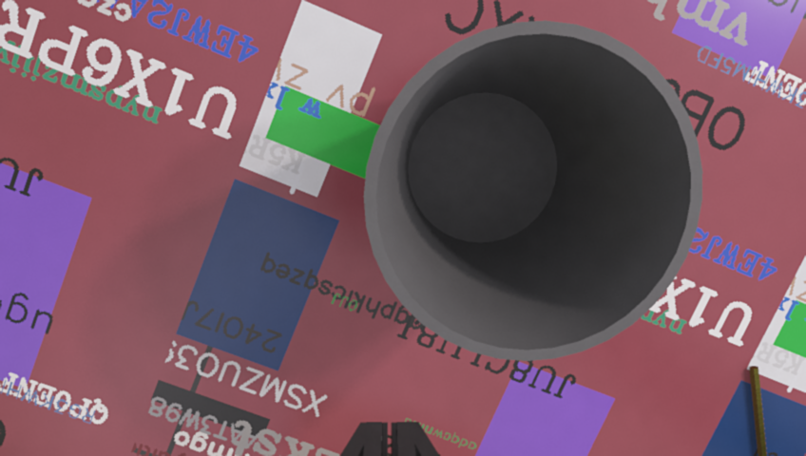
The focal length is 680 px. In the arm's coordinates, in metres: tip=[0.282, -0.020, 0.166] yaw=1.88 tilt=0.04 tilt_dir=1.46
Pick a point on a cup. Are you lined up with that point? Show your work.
Cup: pixel (533, 190)
Where the gripper would land: (376, 274)
Offset right in the image: about 0.056 m
Offset up in the image: about 0.031 m
Image right, in the arm's axes = (cos(yaw), sin(yaw)) = (cos(1.88), sin(1.88)) = (-0.304, 0.953)
Image up, in the arm's axes = (-sin(yaw), cos(yaw)) = (-0.953, -0.304)
Move = offset right * image right + offset up * image up = 0.056 * (-0.304, 0.953) + 0.031 * (-0.953, -0.304) = (-0.047, 0.044) m
Goal = tip + move = (0.282, -0.020) + (-0.047, 0.044) = (0.235, 0.024) m
Length of the move = sqrt((-0.047)^2 + 0.044^2) = 0.064 m
Lined up (within 0.02 m)? 0.064 >= 0.02, so no
